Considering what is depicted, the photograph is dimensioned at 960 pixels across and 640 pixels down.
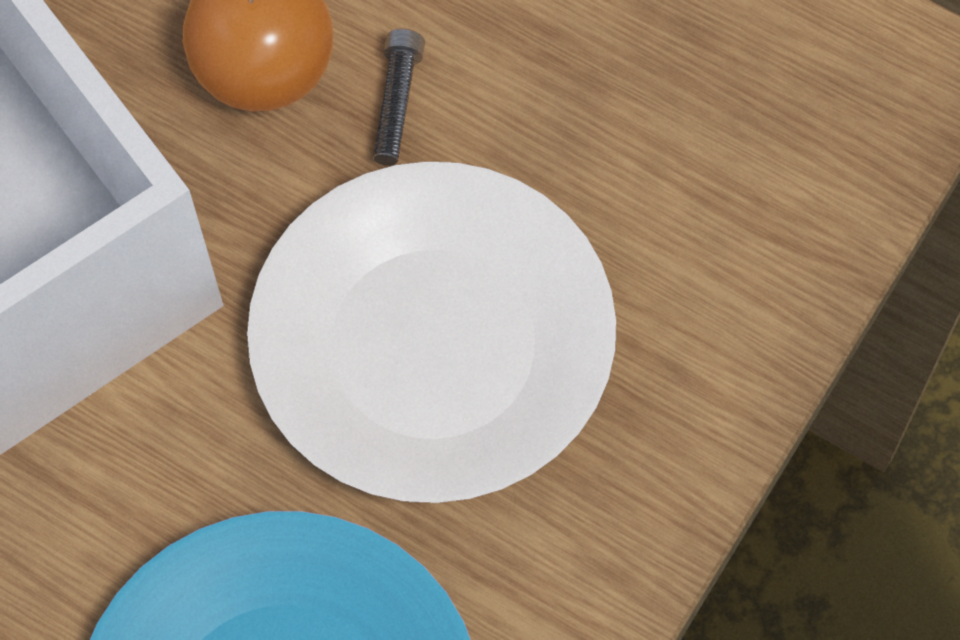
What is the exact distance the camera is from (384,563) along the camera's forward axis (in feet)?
3.18

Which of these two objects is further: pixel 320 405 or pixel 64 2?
pixel 64 2

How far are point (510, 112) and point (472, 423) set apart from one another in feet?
0.52

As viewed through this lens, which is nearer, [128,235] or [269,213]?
[128,235]

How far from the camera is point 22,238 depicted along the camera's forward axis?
3.431 feet

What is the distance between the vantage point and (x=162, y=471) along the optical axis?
1005mm

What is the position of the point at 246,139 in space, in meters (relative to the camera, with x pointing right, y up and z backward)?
(-0.109, 0.084, -1.067)

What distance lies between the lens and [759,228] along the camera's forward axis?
41.20 inches

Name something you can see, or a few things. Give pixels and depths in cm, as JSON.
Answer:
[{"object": "plate", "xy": [431, 332], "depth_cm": 102.4}]

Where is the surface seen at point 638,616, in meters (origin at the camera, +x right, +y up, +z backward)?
(0.068, -0.127, -0.977)

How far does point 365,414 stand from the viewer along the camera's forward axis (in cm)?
101.0

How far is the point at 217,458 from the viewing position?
100.7cm

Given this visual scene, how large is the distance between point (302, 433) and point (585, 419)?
12.3 cm

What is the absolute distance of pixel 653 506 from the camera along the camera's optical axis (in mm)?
996

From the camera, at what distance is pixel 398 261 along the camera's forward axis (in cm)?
103.8

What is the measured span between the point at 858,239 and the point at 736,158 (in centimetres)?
6.8

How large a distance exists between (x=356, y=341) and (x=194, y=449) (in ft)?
0.28

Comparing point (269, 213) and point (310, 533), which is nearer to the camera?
point (310, 533)
